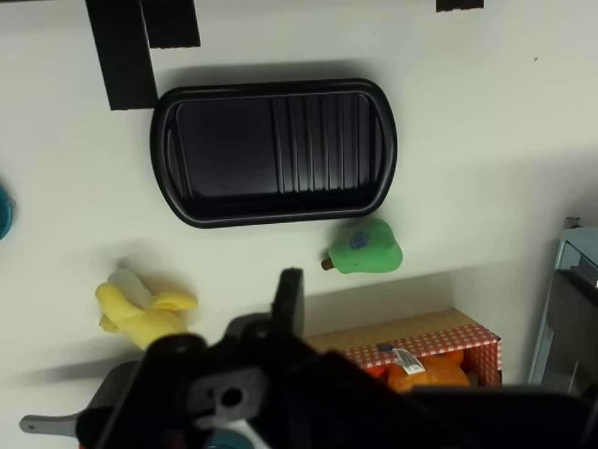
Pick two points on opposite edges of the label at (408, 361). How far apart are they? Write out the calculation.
Real size: about 3.9 cm
Endpoints: (393, 349), (420, 372)
Apparent size = sqrt((420 - 393)^2 + (372 - 349)^2) = 35 px
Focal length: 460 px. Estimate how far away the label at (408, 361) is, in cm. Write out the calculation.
Distance from the camera = focal length * real size / apparent size = 460 * 3.9 / 35 = 51.3 cm
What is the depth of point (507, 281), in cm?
62.1
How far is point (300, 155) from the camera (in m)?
0.504
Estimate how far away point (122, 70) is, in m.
0.456
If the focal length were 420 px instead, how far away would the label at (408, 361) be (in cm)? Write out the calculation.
Distance from the camera = focal length * real size / apparent size = 420 * 3.9 / 35 = 46.8 cm
